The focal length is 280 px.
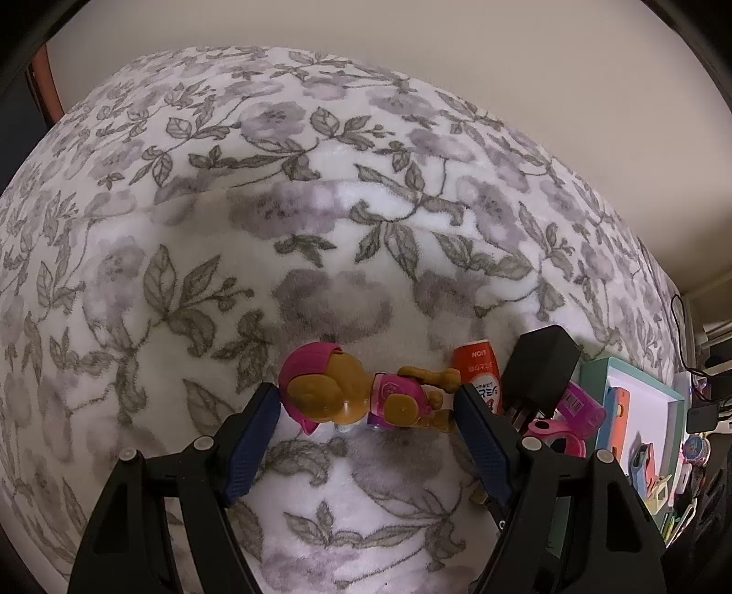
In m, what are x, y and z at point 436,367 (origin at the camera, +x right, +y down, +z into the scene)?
(0.042, 0.031, 0.159)

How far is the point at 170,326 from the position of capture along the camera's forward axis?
0.443 ft

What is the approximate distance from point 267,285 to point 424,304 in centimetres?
9.4

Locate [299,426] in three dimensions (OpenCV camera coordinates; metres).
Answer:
(-0.034, 0.059, 0.135)

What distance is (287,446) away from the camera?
130mm

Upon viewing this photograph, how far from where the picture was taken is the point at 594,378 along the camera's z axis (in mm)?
161

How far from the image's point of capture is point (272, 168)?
180 mm

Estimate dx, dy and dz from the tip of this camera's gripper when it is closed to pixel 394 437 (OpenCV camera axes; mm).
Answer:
(16, 32, 12)

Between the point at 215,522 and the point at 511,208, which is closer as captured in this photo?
the point at 215,522

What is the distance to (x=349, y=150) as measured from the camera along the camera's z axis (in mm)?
198

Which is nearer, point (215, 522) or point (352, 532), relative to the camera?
point (215, 522)

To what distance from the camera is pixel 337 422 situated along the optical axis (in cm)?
10.5

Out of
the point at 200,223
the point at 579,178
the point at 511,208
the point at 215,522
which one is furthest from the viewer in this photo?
the point at 579,178

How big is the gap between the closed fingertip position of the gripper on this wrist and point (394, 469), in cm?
5.3

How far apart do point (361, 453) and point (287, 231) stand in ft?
0.451

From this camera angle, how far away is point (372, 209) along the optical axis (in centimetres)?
18.0

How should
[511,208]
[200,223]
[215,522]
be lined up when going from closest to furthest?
[215,522] → [200,223] → [511,208]

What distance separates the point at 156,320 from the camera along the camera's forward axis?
134 mm

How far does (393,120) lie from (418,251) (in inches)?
5.99

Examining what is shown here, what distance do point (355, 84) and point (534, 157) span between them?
0.228 m

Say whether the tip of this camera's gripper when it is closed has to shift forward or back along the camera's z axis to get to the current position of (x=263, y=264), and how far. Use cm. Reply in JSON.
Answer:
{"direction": "forward", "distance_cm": 2.7}

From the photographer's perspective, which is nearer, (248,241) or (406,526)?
(406,526)

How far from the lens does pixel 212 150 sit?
177mm

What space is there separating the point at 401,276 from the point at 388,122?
6.49 inches

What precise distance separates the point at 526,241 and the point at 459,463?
7.16 inches

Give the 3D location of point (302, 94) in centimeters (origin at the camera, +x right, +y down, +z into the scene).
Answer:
(-6.4, -22.5, 21.7)

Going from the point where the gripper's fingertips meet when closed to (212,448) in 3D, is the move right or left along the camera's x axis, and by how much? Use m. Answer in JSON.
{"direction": "left", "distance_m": 0.045}
